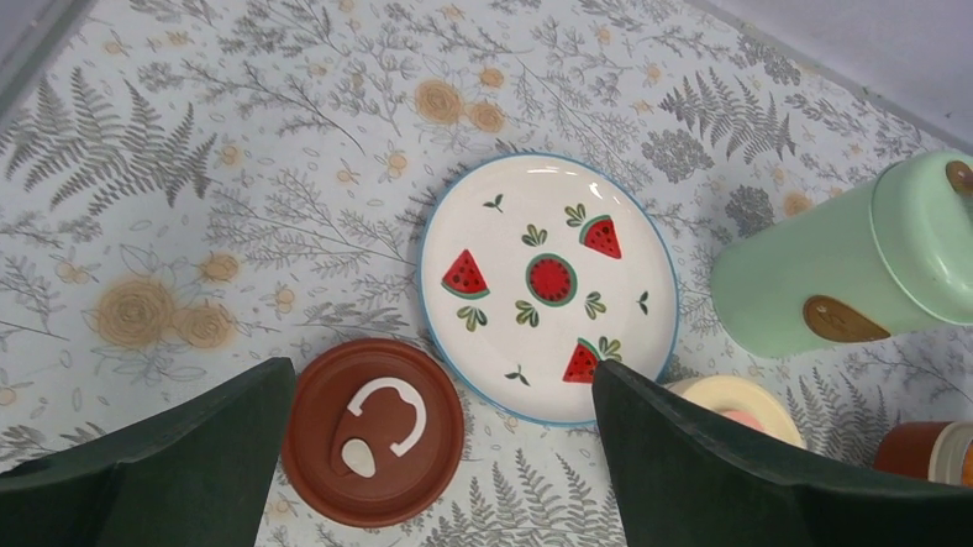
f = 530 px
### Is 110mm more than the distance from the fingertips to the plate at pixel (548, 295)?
no

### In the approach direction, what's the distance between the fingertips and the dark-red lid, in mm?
83

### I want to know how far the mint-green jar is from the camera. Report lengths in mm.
331

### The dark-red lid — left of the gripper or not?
yes

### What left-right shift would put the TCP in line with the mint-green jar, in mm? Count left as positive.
-256

